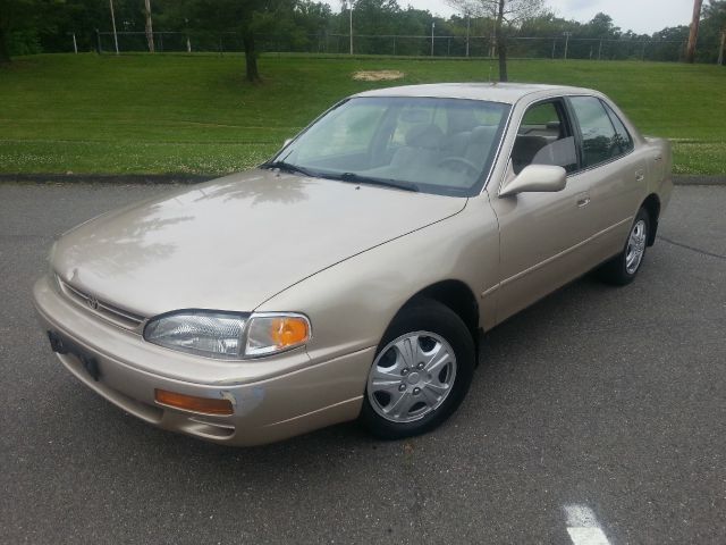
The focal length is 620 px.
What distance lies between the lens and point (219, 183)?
3658 millimetres

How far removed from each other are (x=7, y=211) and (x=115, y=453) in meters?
5.55

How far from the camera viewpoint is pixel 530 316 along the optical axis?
4.33m

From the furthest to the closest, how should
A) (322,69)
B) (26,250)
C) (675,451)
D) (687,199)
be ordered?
(322,69)
(687,199)
(26,250)
(675,451)

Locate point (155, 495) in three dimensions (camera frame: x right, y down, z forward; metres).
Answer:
(-0.84, 0.90, 2.52)

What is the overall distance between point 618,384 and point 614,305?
124 centimetres

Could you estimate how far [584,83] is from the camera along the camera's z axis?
102ft

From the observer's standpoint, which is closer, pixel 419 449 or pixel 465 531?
pixel 465 531

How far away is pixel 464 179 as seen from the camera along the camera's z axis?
3240mm

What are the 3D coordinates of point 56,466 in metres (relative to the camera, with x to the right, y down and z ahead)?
(-1.32, 0.83, 2.69)

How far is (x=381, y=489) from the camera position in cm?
256

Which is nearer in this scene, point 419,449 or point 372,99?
point 419,449

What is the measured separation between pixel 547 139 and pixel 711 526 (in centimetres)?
233

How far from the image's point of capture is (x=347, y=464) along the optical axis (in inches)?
107

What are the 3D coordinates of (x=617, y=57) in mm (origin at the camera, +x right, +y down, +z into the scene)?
(21068, -17784, 51594)

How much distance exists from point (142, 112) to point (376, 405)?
23522mm

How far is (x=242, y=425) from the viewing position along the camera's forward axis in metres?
2.25

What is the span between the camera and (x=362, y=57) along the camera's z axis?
40344mm

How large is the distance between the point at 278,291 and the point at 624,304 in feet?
10.4

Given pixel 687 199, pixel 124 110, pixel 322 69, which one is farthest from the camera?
pixel 322 69

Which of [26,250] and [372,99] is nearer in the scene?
[372,99]

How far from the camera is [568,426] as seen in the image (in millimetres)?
3010

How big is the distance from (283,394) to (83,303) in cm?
102
